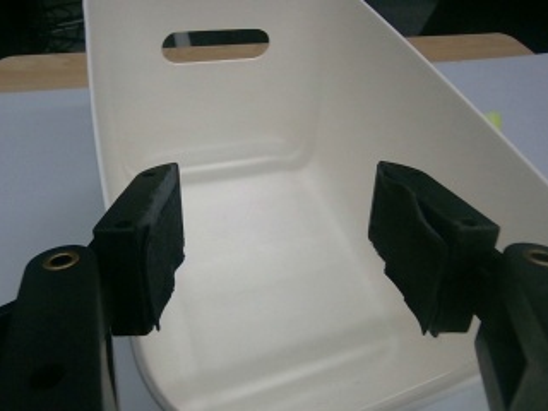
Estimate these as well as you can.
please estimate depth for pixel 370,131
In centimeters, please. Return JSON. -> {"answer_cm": 27.4}
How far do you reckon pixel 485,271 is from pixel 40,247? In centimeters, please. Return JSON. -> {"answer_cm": 28.3}
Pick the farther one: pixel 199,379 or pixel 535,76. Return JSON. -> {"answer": "pixel 535,76"}
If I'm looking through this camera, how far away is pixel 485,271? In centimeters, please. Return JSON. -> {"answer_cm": 7.8}
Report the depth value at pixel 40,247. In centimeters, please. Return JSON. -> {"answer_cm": 26.2}
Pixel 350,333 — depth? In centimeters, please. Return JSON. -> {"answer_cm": 26.2}
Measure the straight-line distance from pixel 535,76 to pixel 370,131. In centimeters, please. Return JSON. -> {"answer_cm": 44.5}
